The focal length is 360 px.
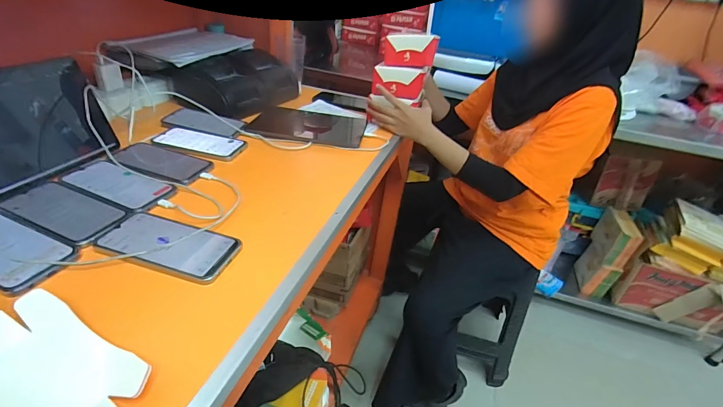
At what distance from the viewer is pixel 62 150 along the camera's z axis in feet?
1.972

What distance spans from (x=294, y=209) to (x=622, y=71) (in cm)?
78.9

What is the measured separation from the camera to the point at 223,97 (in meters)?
0.795

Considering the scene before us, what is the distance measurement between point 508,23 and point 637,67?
631mm

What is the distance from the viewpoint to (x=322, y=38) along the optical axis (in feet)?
4.494

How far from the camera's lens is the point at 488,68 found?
1325 millimetres

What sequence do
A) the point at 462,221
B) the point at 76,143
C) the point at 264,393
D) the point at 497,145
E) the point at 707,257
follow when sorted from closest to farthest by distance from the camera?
the point at 76,143 → the point at 264,393 → the point at 497,145 → the point at 462,221 → the point at 707,257

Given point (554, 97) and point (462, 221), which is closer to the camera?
point (554, 97)

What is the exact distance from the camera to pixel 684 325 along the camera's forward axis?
1392 millimetres

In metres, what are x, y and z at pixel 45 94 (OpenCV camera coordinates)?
(-0.510, -0.176, 0.576)

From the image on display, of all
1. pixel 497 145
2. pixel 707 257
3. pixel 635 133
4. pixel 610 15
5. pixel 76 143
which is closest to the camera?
pixel 76 143

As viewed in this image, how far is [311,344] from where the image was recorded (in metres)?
0.959

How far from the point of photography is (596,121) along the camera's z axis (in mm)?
742

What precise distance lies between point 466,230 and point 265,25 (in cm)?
85.5

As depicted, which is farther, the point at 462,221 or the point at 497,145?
the point at 462,221

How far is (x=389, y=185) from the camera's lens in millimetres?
1153

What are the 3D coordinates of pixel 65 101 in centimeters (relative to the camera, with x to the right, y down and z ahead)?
(-49.9, -17.3, 60.3)

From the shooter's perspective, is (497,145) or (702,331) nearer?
(497,145)

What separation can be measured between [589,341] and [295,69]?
1.638 m

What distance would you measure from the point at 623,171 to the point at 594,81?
0.891 m

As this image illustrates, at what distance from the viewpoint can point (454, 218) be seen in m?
1.120

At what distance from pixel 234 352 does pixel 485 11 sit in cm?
137.6

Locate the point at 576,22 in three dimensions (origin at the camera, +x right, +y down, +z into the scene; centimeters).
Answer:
(41.9, -35.2, 69.5)
